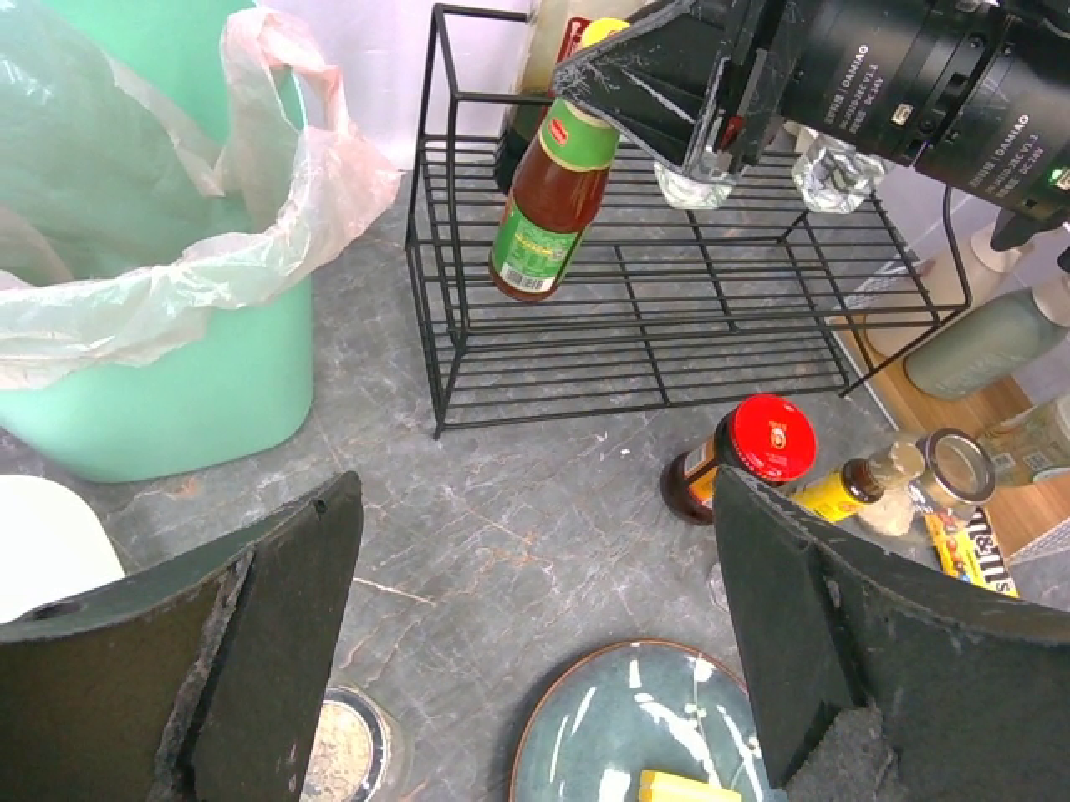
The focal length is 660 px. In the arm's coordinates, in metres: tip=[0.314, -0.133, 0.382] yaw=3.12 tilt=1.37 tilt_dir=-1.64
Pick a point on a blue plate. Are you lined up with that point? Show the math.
Blue plate: pixel (641, 705)
Going straight down, the gripper lands at: (423, 673)
Error right in the picture ~ 0.161 m
Error up in the picture ~ -0.021 m
Picture right, in the arm's axes = (cos(yaw), sin(yaw)) = (cos(3.12), sin(3.12)) = (-1.000, 0.022)
Picture up, in the arm's axes = (-sin(yaw), cos(yaw)) = (-0.022, -1.000)
Move = error right * picture right + error up * picture up = 0.161 * (-1.000, 0.022) + (-0.021) * (-0.022, -1.000) = (-0.161, 0.025) m
Target = tip + move = (0.314, -0.133) + (-0.161, 0.025) = (0.153, -0.108) m
Length of the move = sqrt((-0.161)**2 + 0.025**2) = 0.163 m
Lined up (within 0.02 m)? 0.163 >= 0.02, so no
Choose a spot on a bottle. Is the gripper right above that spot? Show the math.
Bottle: pixel (562, 174)
Going straight down, the gripper lands at: (423, 673)
Error right in the picture ~ 0.037 m
Error up in the picture ~ 0.222 m
Picture right, in the arm's axes = (cos(yaw), sin(yaw)) = (cos(3.12), sin(3.12)) = (-1.000, 0.022)
Picture up, in the arm's axes = (-sin(yaw), cos(yaw)) = (-0.022, -1.000)
Move = error right * picture right + error up * picture up = 0.037 * (-1.000, 0.022) + 0.222 * (-0.022, -1.000) = (-0.042, -0.221) m
Target = tip + move = (0.314, -0.133) + (-0.042, -0.221) = (0.272, -0.354) m
Length of the move = sqrt((-0.042)**2 + (-0.221)**2) = 0.225 m
Lined up (within 0.02 m)? 0.225 >= 0.02, so no
